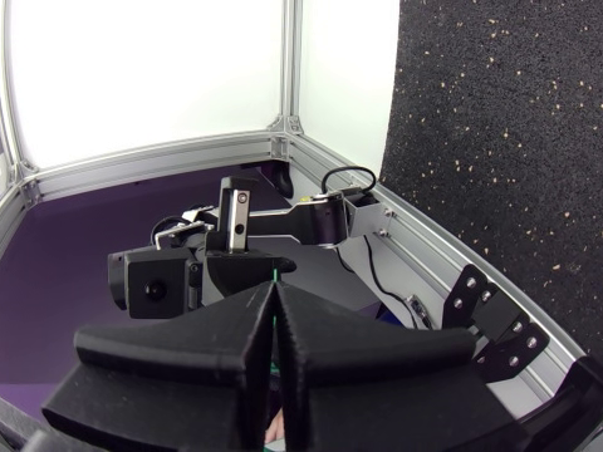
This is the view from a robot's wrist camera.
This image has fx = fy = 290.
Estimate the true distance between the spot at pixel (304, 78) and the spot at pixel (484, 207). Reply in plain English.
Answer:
My estimate is 21 inches.
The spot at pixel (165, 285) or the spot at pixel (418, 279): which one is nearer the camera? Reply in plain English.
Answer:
The spot at pixel (165, 285), it seems.
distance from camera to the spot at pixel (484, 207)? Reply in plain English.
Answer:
About 12 inches.
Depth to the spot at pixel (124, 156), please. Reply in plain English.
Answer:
Roughly 22 inches from the viewpoint.
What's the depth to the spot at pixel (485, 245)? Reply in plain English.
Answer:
Its depth is about 13 inches.
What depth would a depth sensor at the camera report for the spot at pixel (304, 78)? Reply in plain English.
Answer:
25 inches or so.
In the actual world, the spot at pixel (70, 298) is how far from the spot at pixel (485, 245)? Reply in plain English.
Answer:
That's roughly 84 inches.
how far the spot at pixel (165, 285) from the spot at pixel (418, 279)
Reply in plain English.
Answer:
~16 inches
